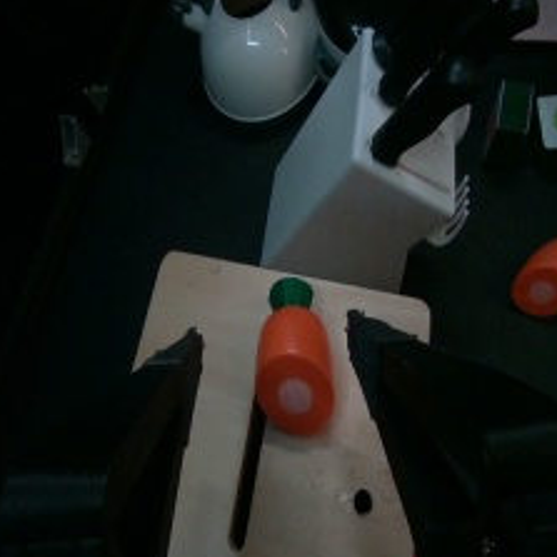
The image puts the spot at pixel (533, 278) at a depth of 26.3 cm.
The image puts the white knife block near (370, 146) at a depth of 19.1 cm.
The image puts the pale wooden board near (198, 493) at a depth of 17.6 cm.
The image puts the spot at pixel (338, 203) at a depth of 21.3 cm.
The image puts the white kettle near (261, 31) at a depth of 32.8 cm.
The image puts the spot at pixel (166, 103) at a depth of 39.0 cm.
